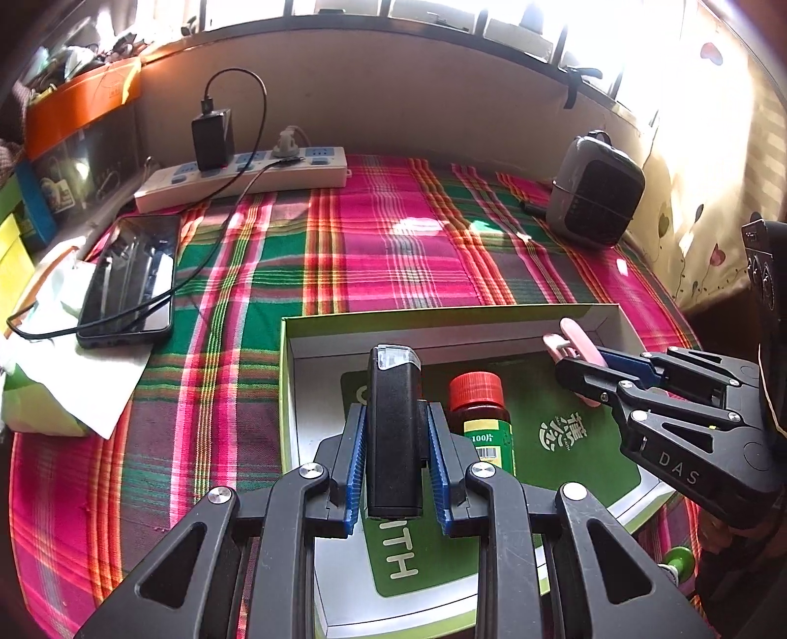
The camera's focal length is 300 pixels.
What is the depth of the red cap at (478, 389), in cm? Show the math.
True size ≈ 2.6 cm
Edge pixels: (449, 392), (502, 388)
Size in pixels = sqrt((502 - 449)^2 + (392 - 388)^2) = 53 px
Depth = focal length * true size / size in pixels = 300 * 2.6 / 53 = 14.7 cm
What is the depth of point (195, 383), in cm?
14.5
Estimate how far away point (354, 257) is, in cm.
22.3
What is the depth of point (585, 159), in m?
0.238
